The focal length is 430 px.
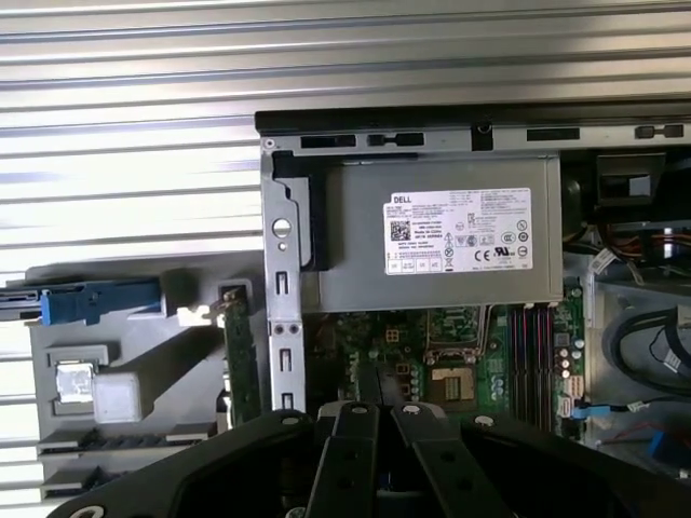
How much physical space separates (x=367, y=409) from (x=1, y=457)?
1.423 ft

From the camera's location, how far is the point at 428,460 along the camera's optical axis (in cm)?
9.1

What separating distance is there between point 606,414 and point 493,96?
1.006 ft

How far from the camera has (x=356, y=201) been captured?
22.1 cm

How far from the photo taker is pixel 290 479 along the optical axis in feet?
0.36

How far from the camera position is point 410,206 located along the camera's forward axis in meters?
0.22

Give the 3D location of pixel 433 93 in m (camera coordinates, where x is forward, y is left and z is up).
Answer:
(0.372, -0.076, 0.150)

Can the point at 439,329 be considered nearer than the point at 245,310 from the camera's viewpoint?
No

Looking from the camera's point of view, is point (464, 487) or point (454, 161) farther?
point (454, 161)

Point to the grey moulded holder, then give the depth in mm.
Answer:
(98, 353), 365 mm

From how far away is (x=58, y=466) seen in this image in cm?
37.5

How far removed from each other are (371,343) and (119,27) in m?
0.35

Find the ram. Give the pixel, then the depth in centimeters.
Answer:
(240, 362), 31.4 centimeters

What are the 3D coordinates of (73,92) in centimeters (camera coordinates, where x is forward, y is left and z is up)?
(37.1, 23.9, 15.1)

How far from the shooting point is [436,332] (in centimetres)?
36.9

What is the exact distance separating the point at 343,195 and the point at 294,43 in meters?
0.22

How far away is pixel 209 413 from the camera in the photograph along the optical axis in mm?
375

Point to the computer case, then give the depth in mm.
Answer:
(283, 325), 208 mm

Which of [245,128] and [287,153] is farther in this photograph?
[245,128]

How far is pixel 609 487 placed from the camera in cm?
8.5
